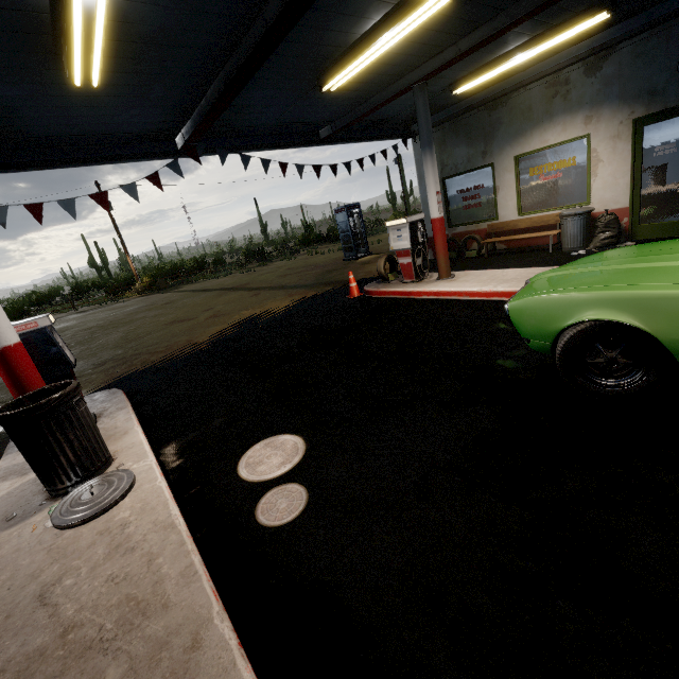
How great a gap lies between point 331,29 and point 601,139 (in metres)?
6.86

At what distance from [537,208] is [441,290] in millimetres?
4642

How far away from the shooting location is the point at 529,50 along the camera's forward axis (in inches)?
259

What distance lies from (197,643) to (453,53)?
316 inches

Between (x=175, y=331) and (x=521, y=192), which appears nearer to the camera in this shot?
(x=521, y=192)

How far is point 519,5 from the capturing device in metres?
4.90

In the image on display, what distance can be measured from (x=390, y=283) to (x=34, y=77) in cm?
707

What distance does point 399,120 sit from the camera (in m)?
9.85

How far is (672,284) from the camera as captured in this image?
8.04 feet

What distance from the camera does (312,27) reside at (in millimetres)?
4285

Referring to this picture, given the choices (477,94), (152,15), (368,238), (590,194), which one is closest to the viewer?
(152,15)

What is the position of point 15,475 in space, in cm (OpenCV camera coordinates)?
(-358, 151, 375)

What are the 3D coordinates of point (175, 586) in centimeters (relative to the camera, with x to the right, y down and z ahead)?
(-96, 145, 199)

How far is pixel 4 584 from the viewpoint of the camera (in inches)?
91.1

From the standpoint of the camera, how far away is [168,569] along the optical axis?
2.12m

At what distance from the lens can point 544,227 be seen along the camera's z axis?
363 inches

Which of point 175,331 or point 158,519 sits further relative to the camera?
point 175,331

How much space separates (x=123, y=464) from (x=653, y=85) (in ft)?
36.4

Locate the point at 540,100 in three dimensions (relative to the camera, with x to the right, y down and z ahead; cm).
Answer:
(489, -582, 826)

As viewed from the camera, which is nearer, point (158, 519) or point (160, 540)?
point (160, 540)

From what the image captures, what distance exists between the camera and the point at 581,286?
2.93 metres

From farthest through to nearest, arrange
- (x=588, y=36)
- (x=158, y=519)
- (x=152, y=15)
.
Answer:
1. (x=588, y=36)
2. (x=152, y=15)
3. (x=158, y=519)

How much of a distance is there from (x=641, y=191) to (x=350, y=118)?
22.1ft
